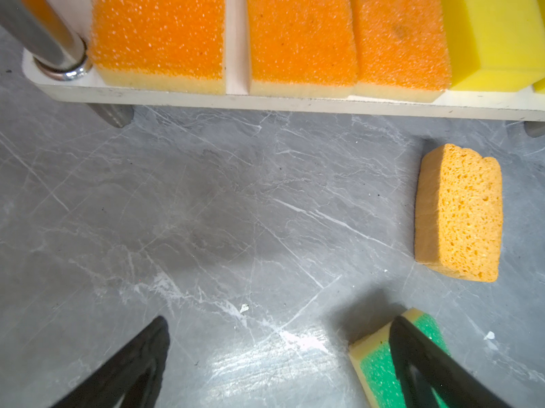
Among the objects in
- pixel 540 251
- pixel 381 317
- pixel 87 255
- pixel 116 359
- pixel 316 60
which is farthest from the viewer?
pixel 540 251

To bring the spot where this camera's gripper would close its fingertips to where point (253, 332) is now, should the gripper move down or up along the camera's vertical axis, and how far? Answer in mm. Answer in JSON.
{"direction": "down", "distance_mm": 51}

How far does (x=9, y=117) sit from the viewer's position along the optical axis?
19.0 centimetres

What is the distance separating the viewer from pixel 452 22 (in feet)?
0.549

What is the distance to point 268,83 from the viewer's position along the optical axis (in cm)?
14.0

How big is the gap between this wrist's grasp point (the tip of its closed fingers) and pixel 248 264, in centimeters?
10.9

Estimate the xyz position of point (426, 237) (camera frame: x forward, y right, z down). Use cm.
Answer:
(21.4, 14.7, 2.9)

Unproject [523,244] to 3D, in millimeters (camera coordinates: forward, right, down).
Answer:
(246, 280, 42)

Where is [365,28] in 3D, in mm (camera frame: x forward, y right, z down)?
(148, 62, -110)

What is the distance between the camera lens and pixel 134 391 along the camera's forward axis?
8.0 cm

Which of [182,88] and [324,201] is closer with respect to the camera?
[182,88]

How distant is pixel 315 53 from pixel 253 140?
9.3 cm

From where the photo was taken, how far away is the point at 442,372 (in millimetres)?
66

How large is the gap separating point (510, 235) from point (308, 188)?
9.33 inches

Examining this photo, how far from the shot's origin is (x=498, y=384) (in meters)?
0.219

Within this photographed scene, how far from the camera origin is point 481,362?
220mm

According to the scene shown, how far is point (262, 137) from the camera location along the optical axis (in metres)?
0.218

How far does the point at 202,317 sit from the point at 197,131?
0.493 feet

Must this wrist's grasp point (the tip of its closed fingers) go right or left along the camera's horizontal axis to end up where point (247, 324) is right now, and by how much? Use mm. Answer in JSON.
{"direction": "left", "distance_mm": 23}

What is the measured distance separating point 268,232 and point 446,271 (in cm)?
16.6

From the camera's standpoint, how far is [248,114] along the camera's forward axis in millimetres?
219

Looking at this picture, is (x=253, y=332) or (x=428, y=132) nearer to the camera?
(x=253, y=332)

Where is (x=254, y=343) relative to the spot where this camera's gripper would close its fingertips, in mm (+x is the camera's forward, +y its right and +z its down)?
(98, -17, 59)

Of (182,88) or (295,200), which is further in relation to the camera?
(295,200)

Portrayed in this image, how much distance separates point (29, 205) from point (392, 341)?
0.850 ft

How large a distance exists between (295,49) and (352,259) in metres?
0.169

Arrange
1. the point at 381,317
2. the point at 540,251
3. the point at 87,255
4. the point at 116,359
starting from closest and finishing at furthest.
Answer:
the point at 116,359 → the point at 87,255 → the point at 381,317 → the point at 540,251
